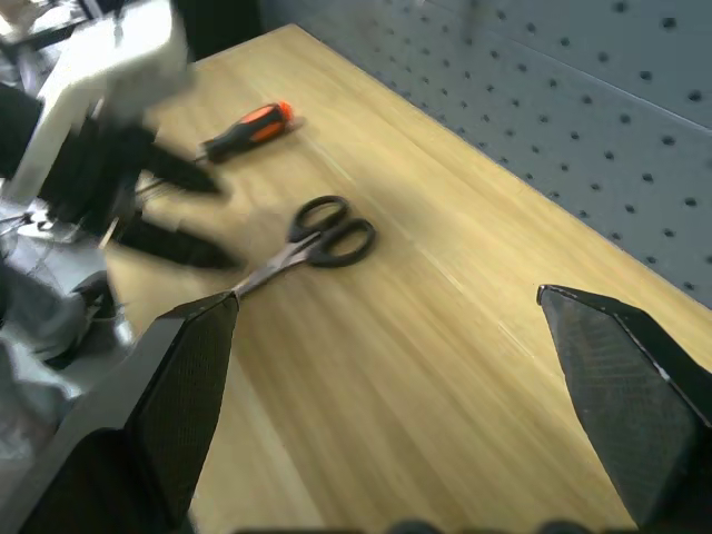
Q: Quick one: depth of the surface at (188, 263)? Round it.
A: Roughly 28 centimetres from the viewpoint.
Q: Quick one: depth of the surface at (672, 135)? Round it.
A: Roughly 23 centimetres from the viewpoint.
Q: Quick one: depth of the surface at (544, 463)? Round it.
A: Roughly 22 centimetres from the viewpoint.
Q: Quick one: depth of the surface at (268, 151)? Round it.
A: Roughly 40 centimetres from the viewpoint.
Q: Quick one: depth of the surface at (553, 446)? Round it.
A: Roughly 22 centimetres from the viewpoint.
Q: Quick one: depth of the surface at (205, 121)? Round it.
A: Roughly 45 centimetres from the viewpoint.
